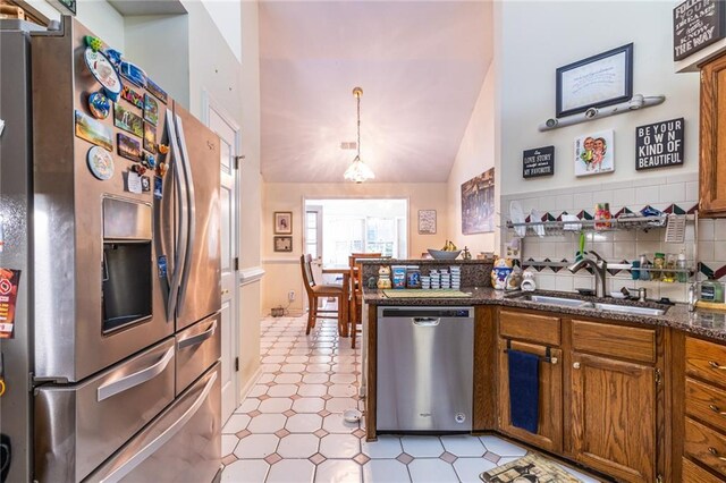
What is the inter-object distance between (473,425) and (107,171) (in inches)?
86.1

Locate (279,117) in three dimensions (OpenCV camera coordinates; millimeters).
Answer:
(-1096, -1633, 4324)

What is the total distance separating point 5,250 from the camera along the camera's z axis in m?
0.76

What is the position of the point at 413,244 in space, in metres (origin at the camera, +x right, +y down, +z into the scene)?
(0.88, 0.05, 5.70)

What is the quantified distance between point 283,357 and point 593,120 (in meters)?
3.28

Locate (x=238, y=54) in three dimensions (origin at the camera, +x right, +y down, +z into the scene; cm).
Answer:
(-95, -143, 252)

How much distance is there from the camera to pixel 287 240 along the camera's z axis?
18.1ft

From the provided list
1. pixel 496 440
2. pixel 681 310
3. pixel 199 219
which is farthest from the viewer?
pixel 496 440

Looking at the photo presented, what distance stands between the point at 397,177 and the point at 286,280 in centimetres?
253

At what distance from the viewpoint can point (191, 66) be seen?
1.79 meters

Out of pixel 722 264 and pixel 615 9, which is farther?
pixel 615 9

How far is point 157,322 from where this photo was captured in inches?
43.0

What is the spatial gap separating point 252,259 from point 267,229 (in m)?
2.85

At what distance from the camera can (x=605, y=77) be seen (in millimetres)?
2053

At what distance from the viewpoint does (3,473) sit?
0.76m

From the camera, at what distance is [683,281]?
5.86 feet

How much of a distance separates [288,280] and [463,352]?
3.94 meters

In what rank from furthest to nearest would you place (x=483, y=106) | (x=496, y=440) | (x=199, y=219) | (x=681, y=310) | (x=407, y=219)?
(x=407, y=219), (x=483, y=106), (x=496, y=440), (x=681, y=310), (x=199, y=219)

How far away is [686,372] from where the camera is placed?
1375 mm

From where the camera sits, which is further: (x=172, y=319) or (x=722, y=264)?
(x=722, y=264)

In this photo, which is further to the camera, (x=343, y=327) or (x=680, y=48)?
(x=343, y=327)

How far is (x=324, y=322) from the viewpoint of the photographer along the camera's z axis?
16.1 feet

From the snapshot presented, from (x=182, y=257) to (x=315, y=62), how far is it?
3177 mm
